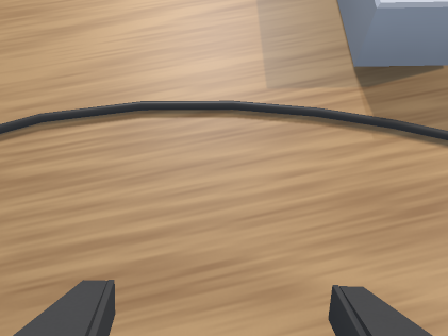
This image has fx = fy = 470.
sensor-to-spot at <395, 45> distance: 8.0 inches
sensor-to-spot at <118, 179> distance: 7.1 inches
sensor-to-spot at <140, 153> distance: 7.3 inches
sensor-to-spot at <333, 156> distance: 7.4 inches
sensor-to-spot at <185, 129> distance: 7.6 inches
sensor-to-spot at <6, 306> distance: 6.0 inches
